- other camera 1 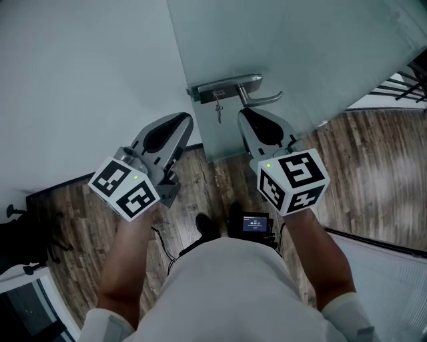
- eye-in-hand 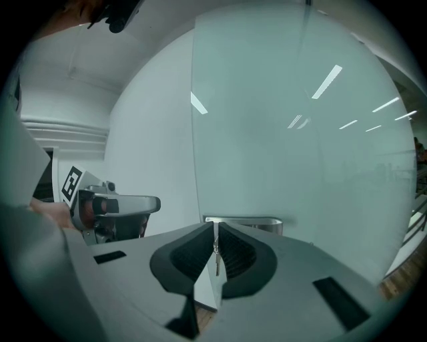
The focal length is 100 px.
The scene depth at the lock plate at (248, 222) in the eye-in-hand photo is nineteen centimetres.
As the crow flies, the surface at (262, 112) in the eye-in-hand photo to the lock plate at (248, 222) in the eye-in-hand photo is twenty-three centimetres.
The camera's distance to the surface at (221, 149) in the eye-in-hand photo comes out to twenty-two centimetres.
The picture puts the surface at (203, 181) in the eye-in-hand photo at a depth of twenty-three centimetres.
